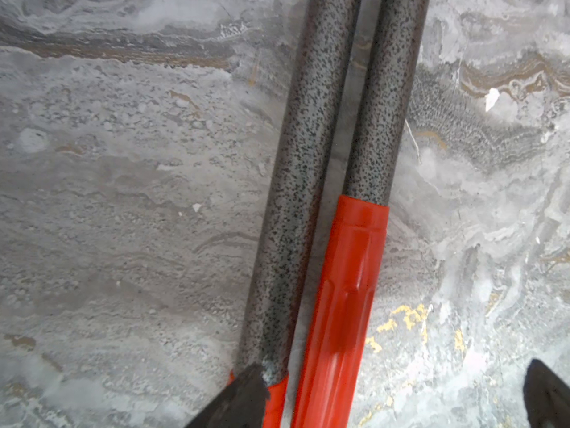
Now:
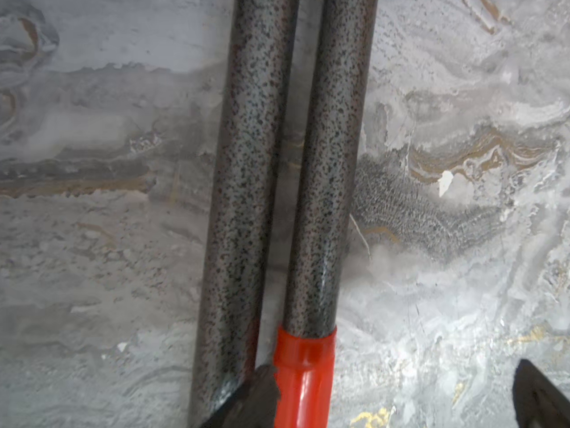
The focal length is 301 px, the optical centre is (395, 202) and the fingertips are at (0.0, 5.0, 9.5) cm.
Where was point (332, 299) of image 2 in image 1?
[389, 176]
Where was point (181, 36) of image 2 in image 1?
out of view
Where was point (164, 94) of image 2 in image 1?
out of view
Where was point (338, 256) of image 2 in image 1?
[394, 145]
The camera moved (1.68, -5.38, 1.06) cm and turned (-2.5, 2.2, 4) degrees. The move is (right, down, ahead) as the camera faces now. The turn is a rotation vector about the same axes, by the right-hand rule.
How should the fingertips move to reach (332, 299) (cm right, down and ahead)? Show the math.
In image 1: (389, 176)
Lens distortion: small
Without the rotation = (389, 176) rotated by (2.5, -2.2, -4) degrees = (375, 164)
Disparity in y = 164 − 299 = -135 px
Pixels from centre = 164 − 202 = -38 px
Depth = (focal length × move down − pixels from centre × move ahead) ÷ disparity = (301 × (-5.38) − (-38) × 1.06) ÷ (-135) = (-1619.38 − (-40.28)) ÷ (-135) = -1579.1 ÷ (-135) = 11.7 cm
Right of the camera ≈ -2.4 cm
Down from the camera ≈ 3.5 cm
From the fingertips = (right, down, depth) − fingertips = (-2.4, 3.5, 11.7) − (0.0, 5.0, 9.5) = (-2.4, -1.5, 2.2) cm
Between the fingers? no
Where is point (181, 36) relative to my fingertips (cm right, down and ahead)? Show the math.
In image 1: out of view, so can't triangulate
Depth ≈ 12.6 cm
Right of the camera ≈ -9.0 cm
Down from the camera ≈ -6.5 cm
From the fingertips = (right, down, depth) − fingertips = (-9.0, -6.5, 12.6) − (0.0, 5.0, 9.5) = (-9.0, -11.5, 3.1) cm
Between the fingers? no
